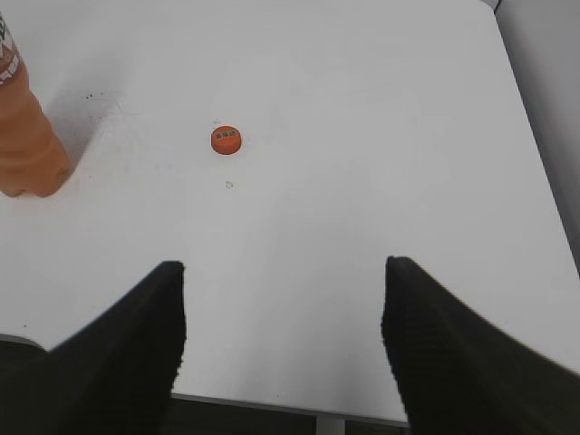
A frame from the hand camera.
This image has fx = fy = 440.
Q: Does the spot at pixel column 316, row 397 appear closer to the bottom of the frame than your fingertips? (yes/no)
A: Yes.
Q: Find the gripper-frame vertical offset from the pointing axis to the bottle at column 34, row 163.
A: The gripper should go 5.1 cm down.
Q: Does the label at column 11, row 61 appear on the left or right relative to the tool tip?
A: Left, that's it.
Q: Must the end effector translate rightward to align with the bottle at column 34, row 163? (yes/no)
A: no
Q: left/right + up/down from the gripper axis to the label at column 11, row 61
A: The gripper should go 17.9 cm left and 3.5 cm up.
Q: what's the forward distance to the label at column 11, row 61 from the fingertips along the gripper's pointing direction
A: Roughly 21.4 cm ahead of the tips.
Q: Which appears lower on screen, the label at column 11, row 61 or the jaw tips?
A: The jaw tips are lower in the 2D image.
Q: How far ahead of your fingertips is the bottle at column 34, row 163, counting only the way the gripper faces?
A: 25.2 cm along the approach axis.
